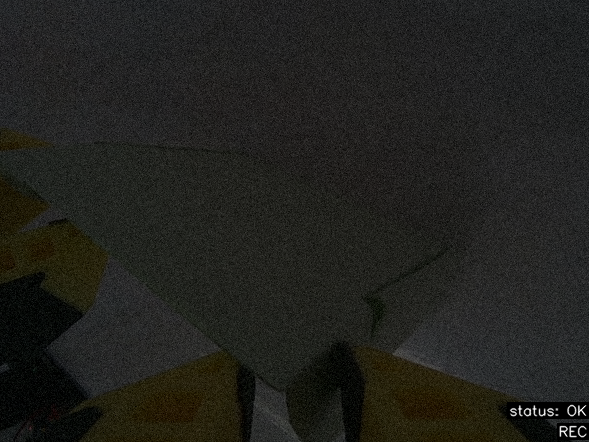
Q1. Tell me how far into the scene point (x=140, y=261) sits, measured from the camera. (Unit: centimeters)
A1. 9.9

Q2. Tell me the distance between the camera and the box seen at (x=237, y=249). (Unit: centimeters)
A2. 11.6

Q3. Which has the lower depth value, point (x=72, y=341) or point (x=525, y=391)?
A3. point (x=525, y=391)

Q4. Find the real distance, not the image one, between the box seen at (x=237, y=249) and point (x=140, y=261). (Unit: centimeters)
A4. 2.8

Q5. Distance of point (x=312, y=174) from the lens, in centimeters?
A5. 22.9

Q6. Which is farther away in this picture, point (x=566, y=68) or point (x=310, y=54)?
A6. point (x=310, y=54)

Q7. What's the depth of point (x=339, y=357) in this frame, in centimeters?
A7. 9.4

